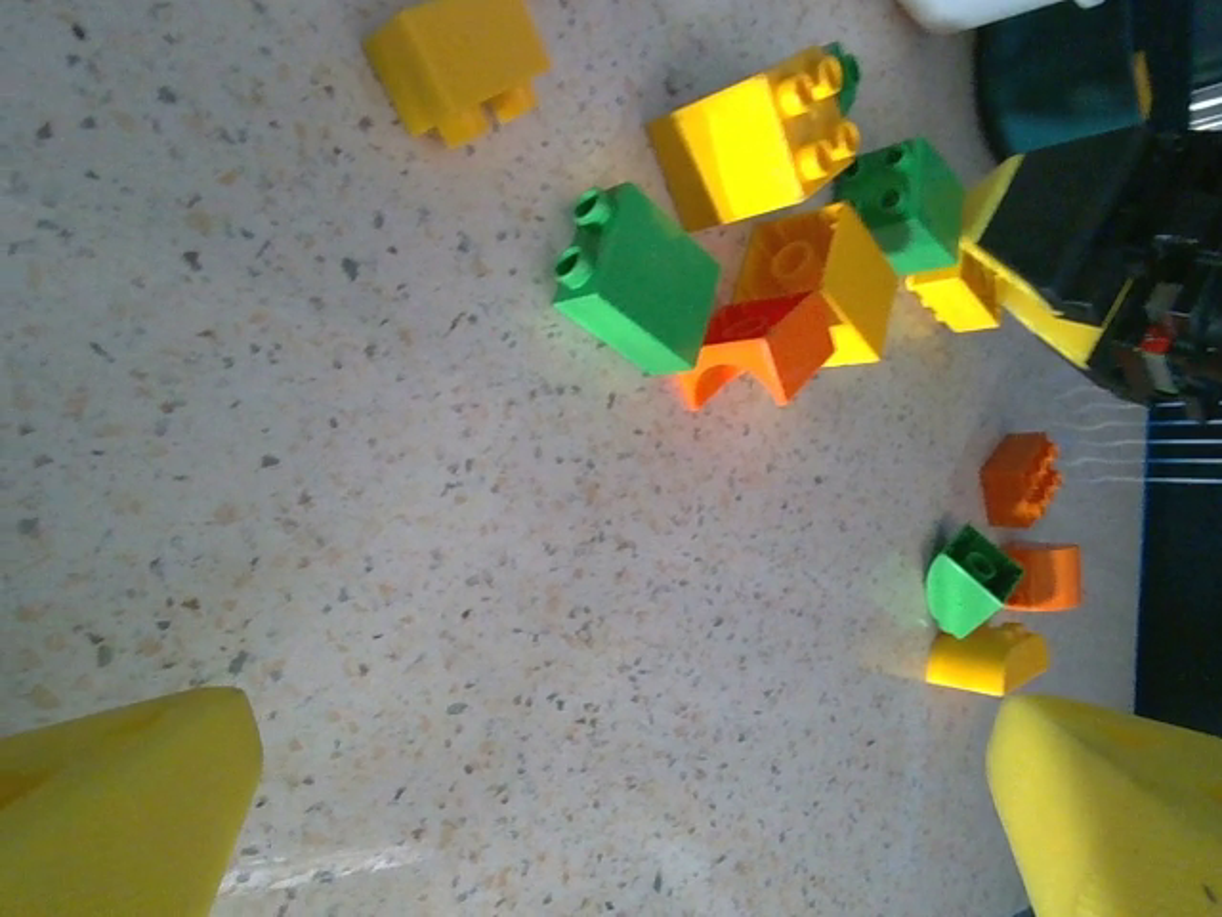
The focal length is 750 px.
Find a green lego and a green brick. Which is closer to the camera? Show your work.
Green lego: pixel (634, 281), depth ≈ 17.4 cm
Green brick: pixel (974, 577), depth ≈ 31.5 cm
Depths: 17.4 < 31.5
Answer: green lego
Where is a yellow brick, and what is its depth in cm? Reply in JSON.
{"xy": [447, 58], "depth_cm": 13.9}
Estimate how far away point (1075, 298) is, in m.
0.242
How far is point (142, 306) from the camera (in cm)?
11.7
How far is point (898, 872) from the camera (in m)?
0.306
